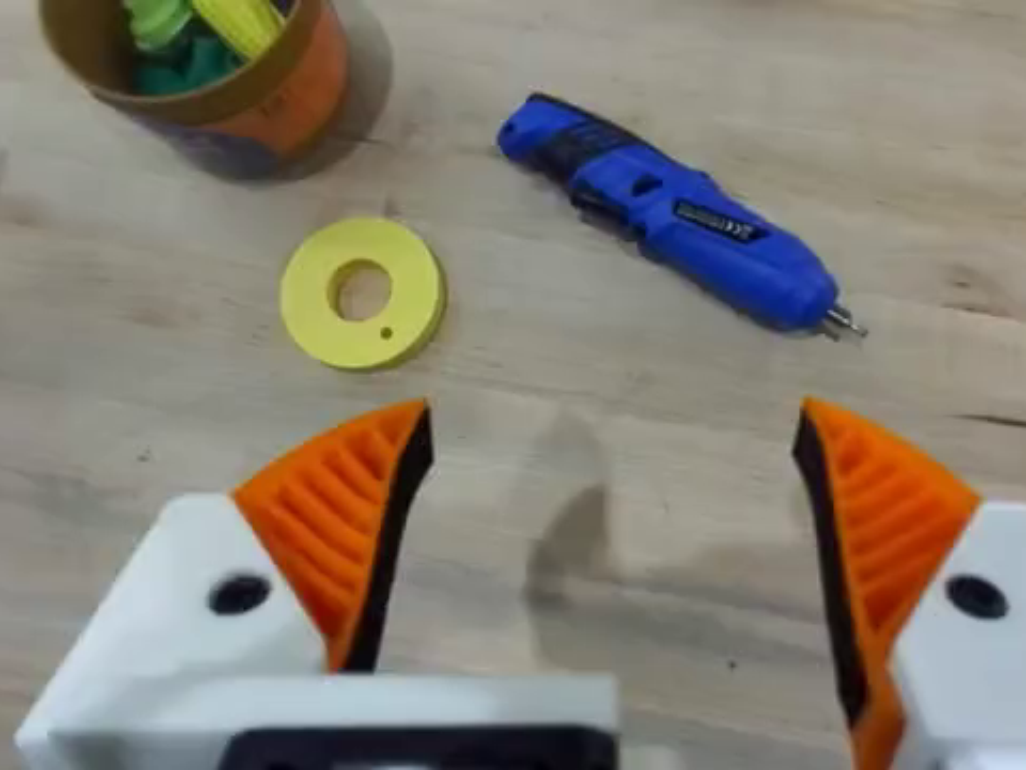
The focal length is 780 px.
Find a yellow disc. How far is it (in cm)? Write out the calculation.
Location: (370, 343)
Endpoints: (281, 294), (443, 294)
Apparent size = 443 - 281 = 162 px
Actual size ≈ 9.1 cm
Depth = focal length · actual size / apparent size = 780 · 9.1 / 162 = 43.8 cm
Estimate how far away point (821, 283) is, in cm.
40.0
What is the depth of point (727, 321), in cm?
43.8
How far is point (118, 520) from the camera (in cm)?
42.7
